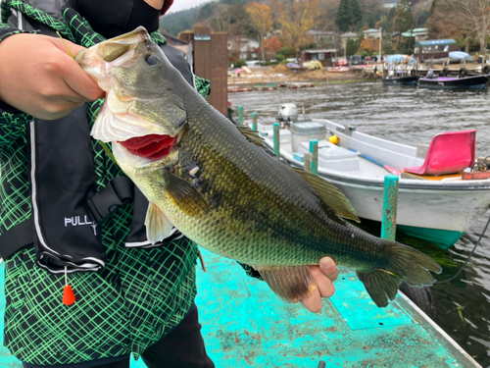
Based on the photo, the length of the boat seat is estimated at 1.6 feet.
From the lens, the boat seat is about 10.1 feet away.
